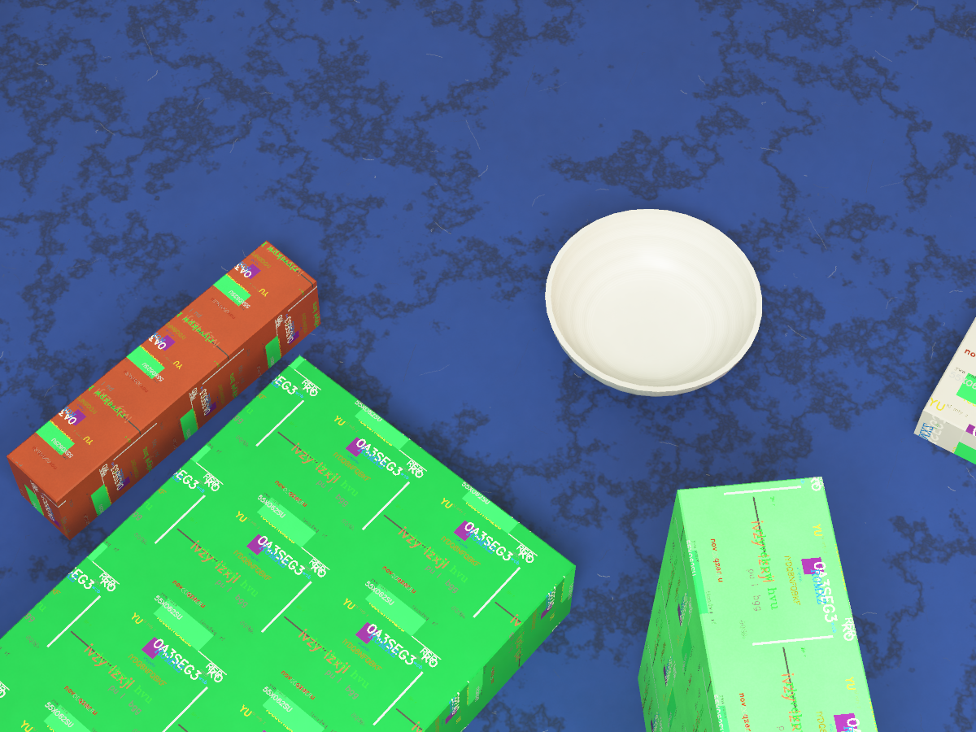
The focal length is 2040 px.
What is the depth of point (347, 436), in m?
1.026
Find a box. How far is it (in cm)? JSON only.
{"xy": [166, 389], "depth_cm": 105.2}
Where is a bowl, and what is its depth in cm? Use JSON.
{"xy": [653, 302], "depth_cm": 113.3}
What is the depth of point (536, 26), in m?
1.238
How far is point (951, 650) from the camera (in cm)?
103.3
